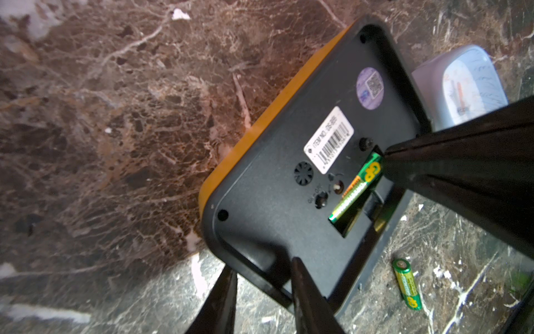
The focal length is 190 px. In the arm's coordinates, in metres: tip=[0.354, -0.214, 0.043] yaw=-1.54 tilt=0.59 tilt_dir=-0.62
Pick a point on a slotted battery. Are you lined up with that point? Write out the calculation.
Slotted battery: at (356, 188)
Where the gripper would land: (262, 268)
Gap right in the picture ~ 0.056 m
Gap up in the picture ~ 0.035 m
Picture right, in the arm's axes = (cos(yaw), sin(yaw)) = (cos(-1.54), sin(-1.54)) = (0.031, -1.000)
Picture up, in the arm's axes = (-sin(yaw), cos(yaw)) = (1.000, 0.031)
Move = gap right * picture right + gap up * picture up = 0.056 * (0.031, -1.000) + 0.035 * (1.000, 0.031) = (0.037, -0.055) m
Goal = tip + move = (0.354, -0.214) + (0.037, -0.055) = (0.391, -0.269) m
Length of the move = sqrt(0.037**2 + (-0.055)**2) = 0.066 m
Lined up (within 0.02 m)? 0.066 >= 0.02, so no
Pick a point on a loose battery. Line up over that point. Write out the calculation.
Loose battery: at (406, 284)
Where the gripper would land: (262, 268)
Gap right in the picture ~ 0.155 m
Gap up in the picture ~ -0.059 m
Picture right, in the arm's axes = (cos(yaw), sin(yaw)) = (cos(-1.54), sin(-1.54)) = (0.031, -1.000)
Picture up, in the arm's axes = (-sin(yaw), cos(yaw)) = (1.000, 0.031)
Move = gap right * picture right + gap up * picture up = 0.155 * (0.031, -1.000) + (-0.059) * (1.000, 0.031) = (-0.054, -0.157) m
Goal = tip + move = (0.354, -0.214) + (-0.054, -0.157) = (0.300, -0.371) m
Length of the move = sqrt((-0.054)**2 + (-0.157)**2) = 0.166 m
Lined up before the move (within 0.02 m)? 0.166 >= 0.02, so no
